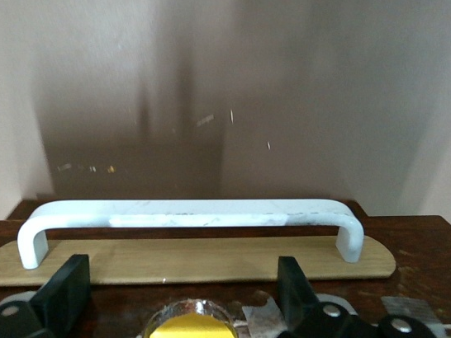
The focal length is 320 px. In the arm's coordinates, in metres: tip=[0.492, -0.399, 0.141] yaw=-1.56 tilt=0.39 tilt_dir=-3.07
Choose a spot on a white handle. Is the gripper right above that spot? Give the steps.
White handle: pixel (186, 211)
Going straight down, the gripper lands at: (184, 264)
Offset right in the picture: about 0.001 m
Offset up in the picture: about 0.018 m
Picture right, in the arm's axes = (cos(yaw), sin(yaw)) = (cos(-1.56), sin(-1.56)) = (0.011, -1.000)
Picture up, in the arm's axes = (-sin(yaw), cos(yaw)) = (1.000, 0.011)
Move = offset right * picture right + offset up * picture up = 0.001 * (0.011, -1.000) + 0.018 * (1.000, 0.011) = (0.018, -0.001) m
New position = tip + move = (0.492, -0.399) + (0.018, -0.001) = (0.510, -0.400) m
Length of the move = sqrt(0.018^2 + (-0.001)^2) = 0.018 m
Lined up (within 0.02 m)? 0.018 < 0.02, so yes
